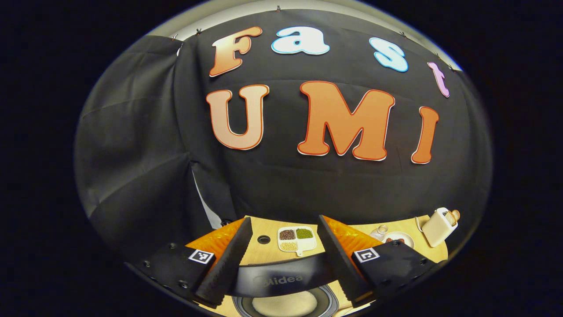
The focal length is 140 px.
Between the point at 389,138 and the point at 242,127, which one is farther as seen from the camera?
the point at 242,127

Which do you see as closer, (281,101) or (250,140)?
(281,101)

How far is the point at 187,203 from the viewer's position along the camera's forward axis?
668 millimetres

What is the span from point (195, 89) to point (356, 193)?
0.941 meters

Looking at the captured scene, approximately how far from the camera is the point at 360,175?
460 millimetres

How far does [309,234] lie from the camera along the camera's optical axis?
0.500m

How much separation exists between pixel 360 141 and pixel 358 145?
1.3 centimetres

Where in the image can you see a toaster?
[437,226]

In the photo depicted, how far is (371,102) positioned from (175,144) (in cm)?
91.1

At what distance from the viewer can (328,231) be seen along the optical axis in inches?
4.37

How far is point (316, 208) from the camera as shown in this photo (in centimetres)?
56.3

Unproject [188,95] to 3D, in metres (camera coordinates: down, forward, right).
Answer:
(-0.392, 0.546, -0.505)

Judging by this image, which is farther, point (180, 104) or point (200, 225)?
point (200, 225)

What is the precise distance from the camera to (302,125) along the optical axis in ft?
1.493

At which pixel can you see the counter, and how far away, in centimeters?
(268,229), 56.0 centimeters

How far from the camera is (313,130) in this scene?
1.476 ft

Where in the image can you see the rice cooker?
(286, 304)

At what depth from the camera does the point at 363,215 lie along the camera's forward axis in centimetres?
52.3

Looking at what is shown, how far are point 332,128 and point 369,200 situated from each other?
36.8cm

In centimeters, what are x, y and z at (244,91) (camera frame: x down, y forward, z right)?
(-29.8, 46.8, -14.6)
